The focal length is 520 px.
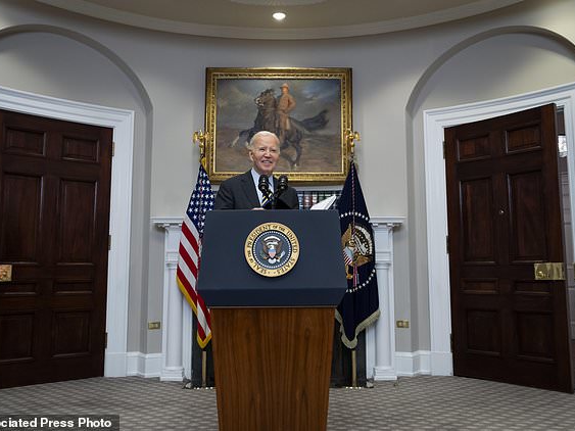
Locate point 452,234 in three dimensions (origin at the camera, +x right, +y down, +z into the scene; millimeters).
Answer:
(1752, 200, 5534)

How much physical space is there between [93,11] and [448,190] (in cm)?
414

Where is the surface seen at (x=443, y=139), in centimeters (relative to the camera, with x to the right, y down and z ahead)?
(170, -83, 570)

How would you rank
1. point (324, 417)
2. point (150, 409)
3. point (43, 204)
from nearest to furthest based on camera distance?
point (324, 417), point (150, 409), point (43, 204)

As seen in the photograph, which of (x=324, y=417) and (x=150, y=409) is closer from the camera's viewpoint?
(x=324, y=417)

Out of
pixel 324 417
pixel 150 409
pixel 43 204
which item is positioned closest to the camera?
pixel 324 417

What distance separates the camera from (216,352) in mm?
2396

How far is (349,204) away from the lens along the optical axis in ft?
17.1

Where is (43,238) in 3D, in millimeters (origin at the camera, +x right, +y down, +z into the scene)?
(-2414, 227, 5080)

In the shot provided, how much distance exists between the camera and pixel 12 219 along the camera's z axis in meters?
4.90

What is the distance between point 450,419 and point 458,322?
75.1 inches

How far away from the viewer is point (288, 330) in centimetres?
241

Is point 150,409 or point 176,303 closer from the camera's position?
point 150,409

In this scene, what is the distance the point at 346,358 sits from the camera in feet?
16.2

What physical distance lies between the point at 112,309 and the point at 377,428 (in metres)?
3.15

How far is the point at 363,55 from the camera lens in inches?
231

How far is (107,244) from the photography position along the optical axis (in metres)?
5.44

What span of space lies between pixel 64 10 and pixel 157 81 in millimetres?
1124

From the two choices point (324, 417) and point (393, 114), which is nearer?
point (324, 417)

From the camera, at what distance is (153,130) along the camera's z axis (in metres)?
5.58

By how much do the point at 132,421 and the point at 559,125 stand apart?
6.76 metres

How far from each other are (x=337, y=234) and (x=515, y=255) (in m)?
3.31

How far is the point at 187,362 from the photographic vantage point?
5.07 meters
